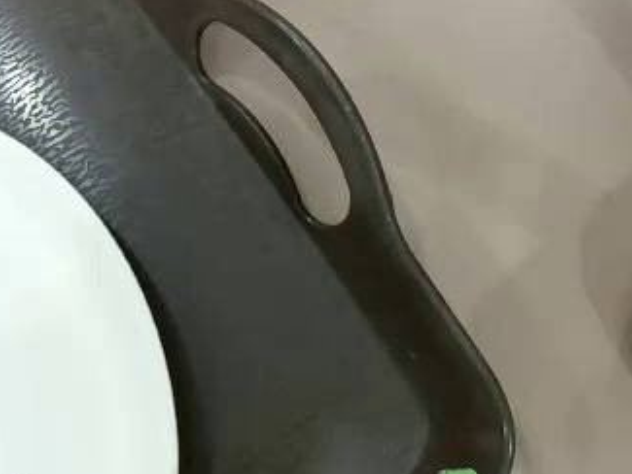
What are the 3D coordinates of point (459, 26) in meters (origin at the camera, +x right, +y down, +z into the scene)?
(0.056, -0.081, 0.262)

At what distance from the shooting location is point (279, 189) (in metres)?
0.244

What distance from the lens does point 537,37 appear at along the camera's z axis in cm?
26.2

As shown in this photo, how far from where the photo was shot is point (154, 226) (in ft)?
0.792

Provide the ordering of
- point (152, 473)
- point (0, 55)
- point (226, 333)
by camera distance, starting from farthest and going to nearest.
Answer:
point (0, 55)
point (226, 333)
point (152, 473)

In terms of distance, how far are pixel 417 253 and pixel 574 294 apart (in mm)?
59

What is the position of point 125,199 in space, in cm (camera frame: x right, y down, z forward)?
(-6.7, -1.4, 24.4)

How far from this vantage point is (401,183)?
0.818ft

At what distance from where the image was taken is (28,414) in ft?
0.719

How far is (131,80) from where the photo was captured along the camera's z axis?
251mm

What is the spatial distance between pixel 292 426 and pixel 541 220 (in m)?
0.114

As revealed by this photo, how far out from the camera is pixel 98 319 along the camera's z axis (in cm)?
21.8

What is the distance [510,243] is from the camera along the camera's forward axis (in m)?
0.246

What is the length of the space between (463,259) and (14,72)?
0.184 meters

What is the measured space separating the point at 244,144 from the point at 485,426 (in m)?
0.125

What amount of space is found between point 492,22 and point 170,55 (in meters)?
0.124

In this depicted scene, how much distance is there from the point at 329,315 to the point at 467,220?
60 millimetres

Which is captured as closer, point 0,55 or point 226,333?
point 226,333

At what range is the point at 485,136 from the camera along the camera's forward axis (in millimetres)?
253

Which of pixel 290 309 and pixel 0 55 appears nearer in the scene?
pixel 290 309

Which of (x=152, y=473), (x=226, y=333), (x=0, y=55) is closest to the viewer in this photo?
(x=152, y=473)

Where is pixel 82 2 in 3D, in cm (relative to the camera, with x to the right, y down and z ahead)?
(-8.9, -9.4, 25.8)

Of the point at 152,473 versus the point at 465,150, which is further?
the point at 465,150
